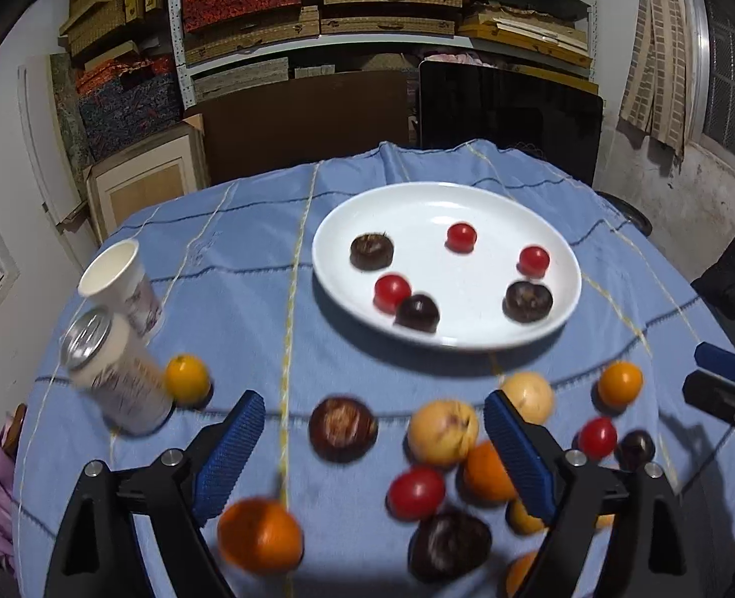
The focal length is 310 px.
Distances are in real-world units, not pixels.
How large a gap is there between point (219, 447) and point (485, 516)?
6.12 inches

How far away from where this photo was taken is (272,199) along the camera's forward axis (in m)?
0.440

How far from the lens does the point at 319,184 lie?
1.495 feet

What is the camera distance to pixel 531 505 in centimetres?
6.1

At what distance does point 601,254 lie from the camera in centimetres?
28.6

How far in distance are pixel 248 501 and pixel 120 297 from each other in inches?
7.85

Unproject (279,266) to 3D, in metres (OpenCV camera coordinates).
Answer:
(-0.093, -0.035, 0.316)

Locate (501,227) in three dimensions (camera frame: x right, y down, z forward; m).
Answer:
(0.157, -0.085, 0.332)

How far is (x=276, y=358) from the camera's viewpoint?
23.0 centimetres

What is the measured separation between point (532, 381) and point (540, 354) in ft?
0.201

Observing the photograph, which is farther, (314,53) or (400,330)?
(314,53)

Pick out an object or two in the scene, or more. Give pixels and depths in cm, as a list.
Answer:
- white plate (327, 244): 28.9 cm
- blue-clothed worktop (238, 304): 27.6 cm

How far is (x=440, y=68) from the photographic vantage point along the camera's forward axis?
35.39 inches

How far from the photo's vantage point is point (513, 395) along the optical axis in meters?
0.167

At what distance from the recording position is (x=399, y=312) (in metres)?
0.220

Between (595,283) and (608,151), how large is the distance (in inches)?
61.51

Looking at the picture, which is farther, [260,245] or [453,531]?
[260,245]
